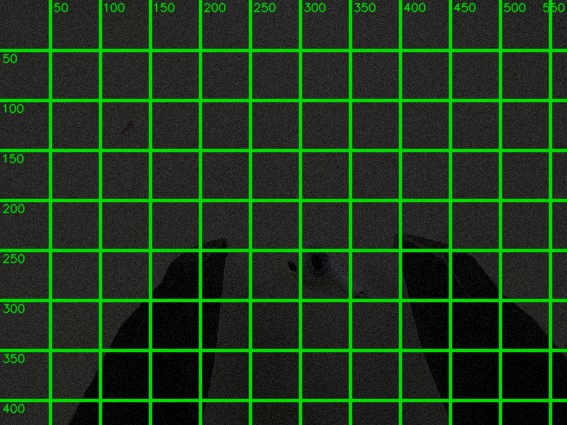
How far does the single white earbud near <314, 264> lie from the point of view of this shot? 13.3 centimeters
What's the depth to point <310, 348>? 11.4 centimeters
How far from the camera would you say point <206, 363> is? 7.6 centimeters
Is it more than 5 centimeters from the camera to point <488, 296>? yes
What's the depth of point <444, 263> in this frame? 7.4 centimeters
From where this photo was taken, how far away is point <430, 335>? 8.1 centimeters
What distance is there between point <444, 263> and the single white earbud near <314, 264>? 6.3 centimeters
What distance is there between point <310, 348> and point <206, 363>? 4.7 centimeters
